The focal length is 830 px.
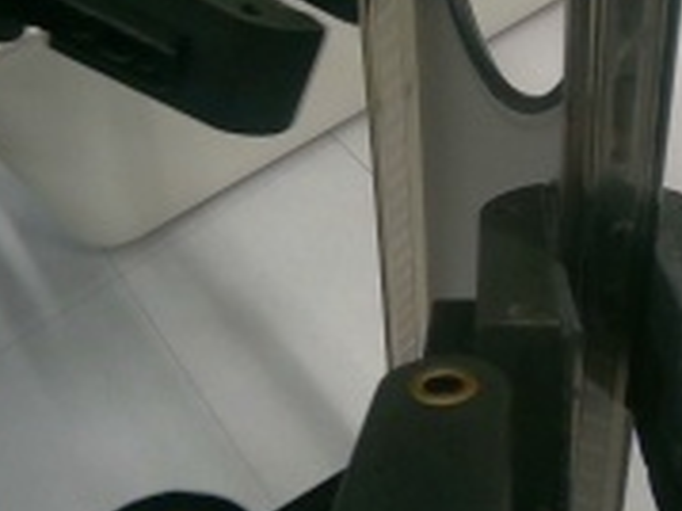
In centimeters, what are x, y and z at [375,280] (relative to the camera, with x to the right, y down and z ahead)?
(1.2, 0.8, 28.3)

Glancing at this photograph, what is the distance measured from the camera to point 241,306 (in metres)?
0.291

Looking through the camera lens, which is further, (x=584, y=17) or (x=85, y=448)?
(x=85, y=448)

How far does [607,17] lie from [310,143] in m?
0.260

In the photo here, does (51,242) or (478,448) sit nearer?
(478,448)

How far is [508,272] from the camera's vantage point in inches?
3.41

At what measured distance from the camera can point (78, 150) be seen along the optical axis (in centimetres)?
27.9

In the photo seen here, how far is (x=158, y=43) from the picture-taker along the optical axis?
12.5 cm

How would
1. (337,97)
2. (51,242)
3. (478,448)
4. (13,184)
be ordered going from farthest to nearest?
1. (13,184)
2. (51,242)
3. (337,97)
4. (478,448)

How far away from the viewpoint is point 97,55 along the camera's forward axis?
0.131m

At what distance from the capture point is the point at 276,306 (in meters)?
0.288

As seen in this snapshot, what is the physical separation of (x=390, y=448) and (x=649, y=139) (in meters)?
0.041

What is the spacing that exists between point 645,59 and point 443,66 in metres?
0.049

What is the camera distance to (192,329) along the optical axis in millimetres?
292

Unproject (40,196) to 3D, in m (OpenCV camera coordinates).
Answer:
(-0.096, -0.020, 0.297)

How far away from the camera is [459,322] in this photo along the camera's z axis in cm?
9.0

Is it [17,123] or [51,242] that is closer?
[17,123]

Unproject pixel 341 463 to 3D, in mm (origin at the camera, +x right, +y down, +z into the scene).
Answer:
(1, 60, 248)

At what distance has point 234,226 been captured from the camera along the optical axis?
314 millimetres

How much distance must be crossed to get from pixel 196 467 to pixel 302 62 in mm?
162

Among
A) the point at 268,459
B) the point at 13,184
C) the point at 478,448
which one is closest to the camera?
the point at 478,448

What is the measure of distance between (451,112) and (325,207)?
0.597 ft
